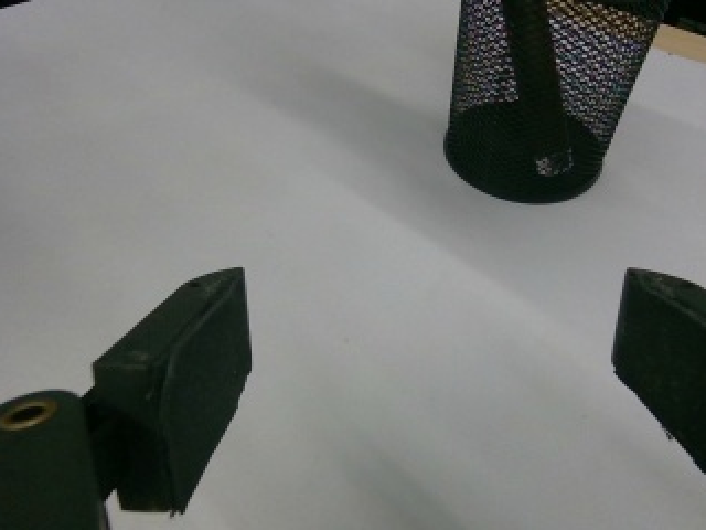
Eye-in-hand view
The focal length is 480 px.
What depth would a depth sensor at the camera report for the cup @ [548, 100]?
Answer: Approx. 19.0cm.
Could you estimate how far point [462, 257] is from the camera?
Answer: Approx. 21.0cm.
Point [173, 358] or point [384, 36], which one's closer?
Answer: Point [173, 358].
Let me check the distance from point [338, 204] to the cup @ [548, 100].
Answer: Approx. 10.5cm.
